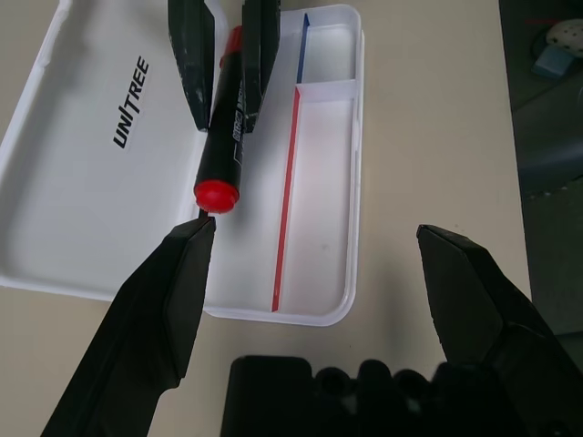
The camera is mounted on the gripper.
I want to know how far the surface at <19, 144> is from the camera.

The camera is 137 mm from the surface at <19, 144>.

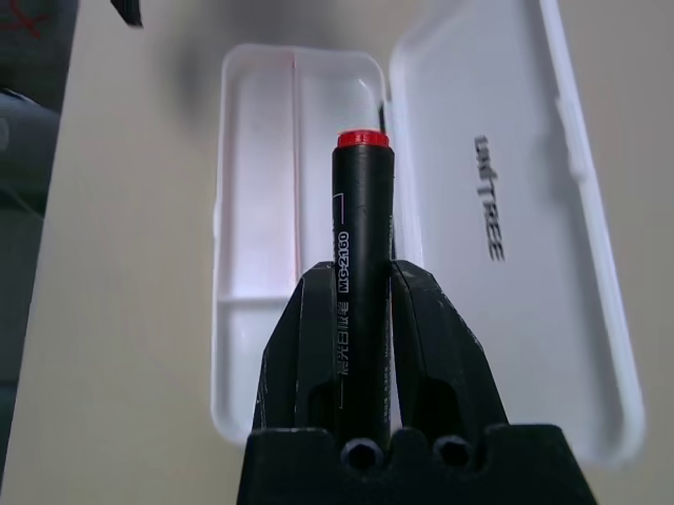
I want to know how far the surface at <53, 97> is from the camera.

The camera is 1058 mm from the surface at <53, 97>.

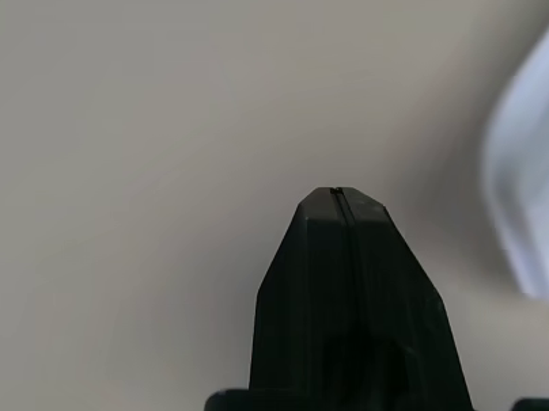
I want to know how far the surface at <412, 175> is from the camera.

The camera is 180 mm from the surface at <412, 175>.

